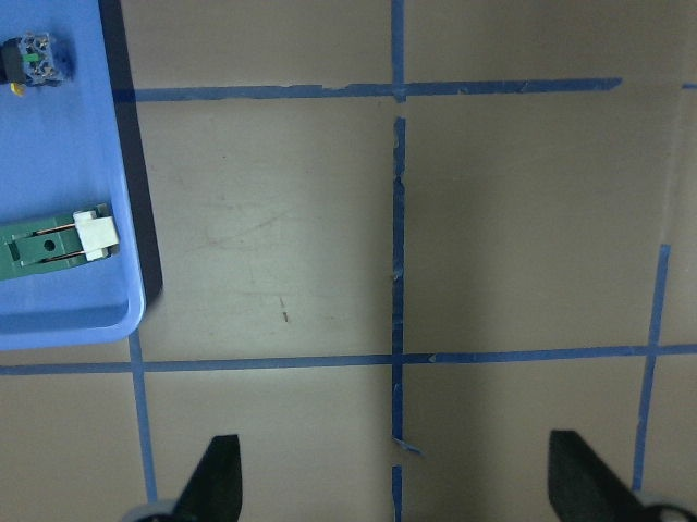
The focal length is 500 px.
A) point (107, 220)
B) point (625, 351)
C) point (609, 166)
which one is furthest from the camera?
point (625, 351)

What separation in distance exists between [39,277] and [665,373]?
22.96 inches

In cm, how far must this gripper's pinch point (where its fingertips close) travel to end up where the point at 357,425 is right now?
34.1

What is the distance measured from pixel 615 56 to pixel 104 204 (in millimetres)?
444

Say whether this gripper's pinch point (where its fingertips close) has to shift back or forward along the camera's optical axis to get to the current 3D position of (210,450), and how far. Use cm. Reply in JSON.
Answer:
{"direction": "back", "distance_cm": 2.4}

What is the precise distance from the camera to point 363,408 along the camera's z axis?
48.3 cm

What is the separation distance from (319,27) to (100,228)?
23.7 cm

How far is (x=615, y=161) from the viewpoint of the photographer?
43.3cm

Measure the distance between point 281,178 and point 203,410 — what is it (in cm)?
23.2

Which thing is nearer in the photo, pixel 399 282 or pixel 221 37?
pixel 221 37

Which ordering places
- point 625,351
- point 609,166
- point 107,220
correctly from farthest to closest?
point 625,351 > point 609,166 > point 107,220

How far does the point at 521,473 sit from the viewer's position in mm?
503

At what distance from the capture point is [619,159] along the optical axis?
433mm

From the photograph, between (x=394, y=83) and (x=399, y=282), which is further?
(x=399, y=282)

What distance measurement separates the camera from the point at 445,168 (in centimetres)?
43.2

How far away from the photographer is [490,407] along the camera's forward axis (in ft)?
1.59

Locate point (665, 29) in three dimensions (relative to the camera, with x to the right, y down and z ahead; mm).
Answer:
(256, -190, 409)

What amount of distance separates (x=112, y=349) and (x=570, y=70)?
46.8cm

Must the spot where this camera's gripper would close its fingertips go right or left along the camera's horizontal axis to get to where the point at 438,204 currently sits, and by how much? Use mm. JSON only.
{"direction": "right", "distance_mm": 63}

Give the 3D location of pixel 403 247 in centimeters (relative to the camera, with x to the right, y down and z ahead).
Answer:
(4.6, -1.4, 44.7)

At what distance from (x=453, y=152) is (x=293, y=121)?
137 millimetres

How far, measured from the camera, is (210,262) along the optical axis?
44.7cm

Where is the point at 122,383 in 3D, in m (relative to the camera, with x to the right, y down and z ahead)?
(-0.214, 0.113, 0.472)

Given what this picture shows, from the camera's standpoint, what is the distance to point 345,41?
0.41 m

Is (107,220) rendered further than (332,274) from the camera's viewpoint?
No

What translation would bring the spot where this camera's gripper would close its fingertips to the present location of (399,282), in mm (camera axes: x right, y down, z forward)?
(30, -40, 294)

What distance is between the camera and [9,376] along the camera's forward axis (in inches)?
18.43
